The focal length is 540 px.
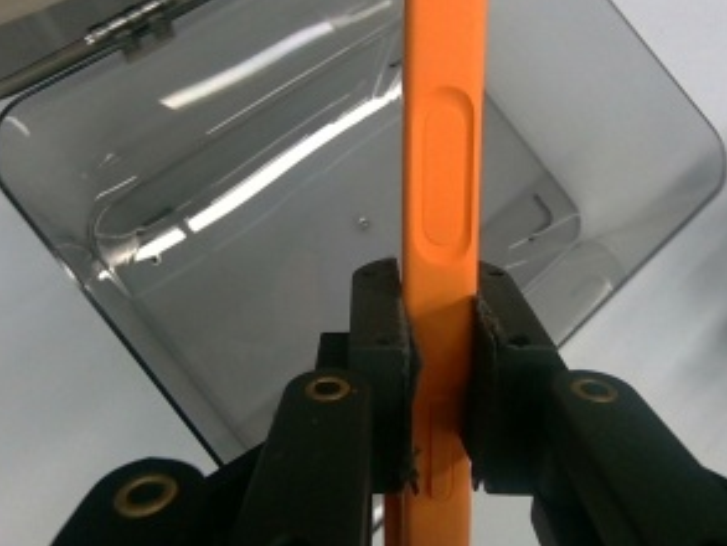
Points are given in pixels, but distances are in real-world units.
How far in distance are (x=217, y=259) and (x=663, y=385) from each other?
259 mm

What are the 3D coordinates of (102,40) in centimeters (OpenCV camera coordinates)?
(-8.4, -7.5, 17.4)

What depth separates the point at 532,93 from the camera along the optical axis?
0.303 meters

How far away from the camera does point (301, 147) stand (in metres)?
0.285

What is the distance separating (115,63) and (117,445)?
7.33 inches

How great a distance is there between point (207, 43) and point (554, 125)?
198 mm

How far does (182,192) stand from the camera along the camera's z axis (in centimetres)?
26.8

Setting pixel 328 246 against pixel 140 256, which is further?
pixel 328 246

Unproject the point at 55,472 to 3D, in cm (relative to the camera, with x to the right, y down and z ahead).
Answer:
(-13.3, 8.6, 23.4)

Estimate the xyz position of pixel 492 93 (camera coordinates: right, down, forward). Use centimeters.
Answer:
(7.7, -10.7, 31.6)

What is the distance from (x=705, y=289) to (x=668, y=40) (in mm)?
171

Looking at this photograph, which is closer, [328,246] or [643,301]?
[328,246]

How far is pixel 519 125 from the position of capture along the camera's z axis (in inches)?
12.49

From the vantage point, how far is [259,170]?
0.912 feet

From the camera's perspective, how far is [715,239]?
13.09 inches

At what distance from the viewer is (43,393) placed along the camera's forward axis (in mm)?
239

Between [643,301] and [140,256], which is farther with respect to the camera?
[643,301]

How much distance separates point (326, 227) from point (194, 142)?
79 millimetres

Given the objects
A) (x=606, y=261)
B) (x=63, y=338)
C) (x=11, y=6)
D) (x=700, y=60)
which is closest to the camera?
(x=63, y=338)

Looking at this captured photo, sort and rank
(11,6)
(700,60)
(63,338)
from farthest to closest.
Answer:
(700,60) → (11,6) → (63,338)

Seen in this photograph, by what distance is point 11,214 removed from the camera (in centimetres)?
24.9

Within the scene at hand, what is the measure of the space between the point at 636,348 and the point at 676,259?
0.213 ft

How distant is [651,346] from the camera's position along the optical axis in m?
0.309
